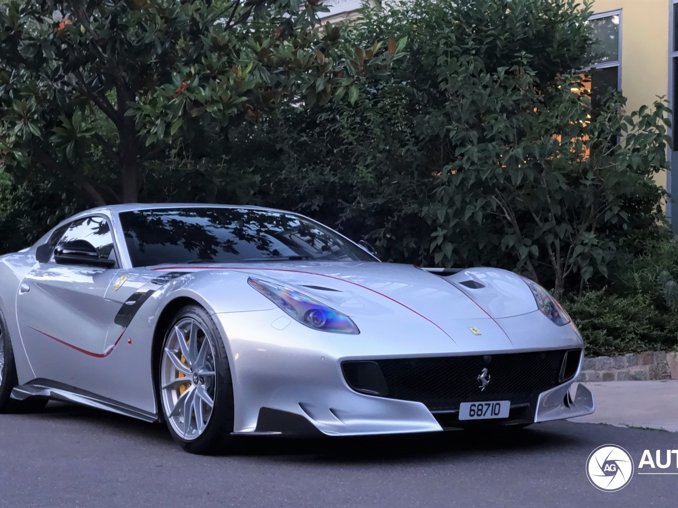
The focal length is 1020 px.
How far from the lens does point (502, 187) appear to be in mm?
9879

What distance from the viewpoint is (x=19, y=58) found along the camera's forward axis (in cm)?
891

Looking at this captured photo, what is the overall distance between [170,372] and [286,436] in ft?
2.89

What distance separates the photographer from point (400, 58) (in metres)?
11.2

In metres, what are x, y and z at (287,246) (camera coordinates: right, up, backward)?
(-0.32, 0.05, -6.23)

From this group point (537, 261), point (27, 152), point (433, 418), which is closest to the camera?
point (433, 418)

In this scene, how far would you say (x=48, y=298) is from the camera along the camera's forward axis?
6.46 m

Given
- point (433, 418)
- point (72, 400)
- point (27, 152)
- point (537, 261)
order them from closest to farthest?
1. point (433, 418)
2. point (72, 400)
3. point (27, 152)
4. point (537, 261)

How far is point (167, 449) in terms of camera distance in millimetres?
5283

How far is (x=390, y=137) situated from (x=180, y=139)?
2.51 metres

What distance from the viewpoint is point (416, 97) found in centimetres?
1103

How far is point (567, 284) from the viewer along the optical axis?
10.6m

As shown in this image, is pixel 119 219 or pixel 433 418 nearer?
pixel 433 418

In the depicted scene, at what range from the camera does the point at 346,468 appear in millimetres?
4672

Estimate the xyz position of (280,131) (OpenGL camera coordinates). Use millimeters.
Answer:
(-690, 1440, -11968)

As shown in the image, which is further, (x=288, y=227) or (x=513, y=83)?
(x=513, y=83)

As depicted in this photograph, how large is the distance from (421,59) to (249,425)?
6937 mm

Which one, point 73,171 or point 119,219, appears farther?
point 73,171

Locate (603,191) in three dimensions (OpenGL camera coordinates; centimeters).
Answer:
(253, 60, -971)

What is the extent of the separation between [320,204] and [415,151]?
1.42 m

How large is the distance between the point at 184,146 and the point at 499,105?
11.5 feet

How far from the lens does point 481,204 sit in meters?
9.47

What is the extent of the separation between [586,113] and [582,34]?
5.42ft
